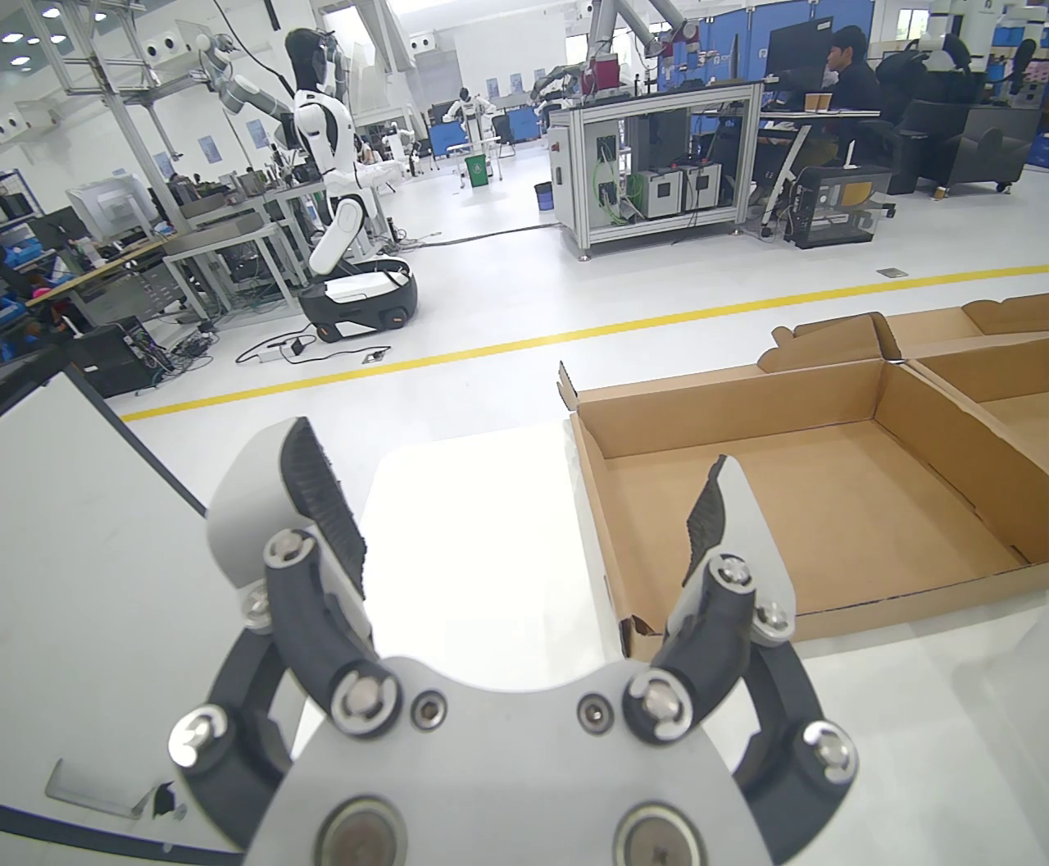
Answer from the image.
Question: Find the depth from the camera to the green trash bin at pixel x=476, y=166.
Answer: ~5.764 metres.

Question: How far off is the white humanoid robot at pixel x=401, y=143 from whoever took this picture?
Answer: ~5.800 metres.

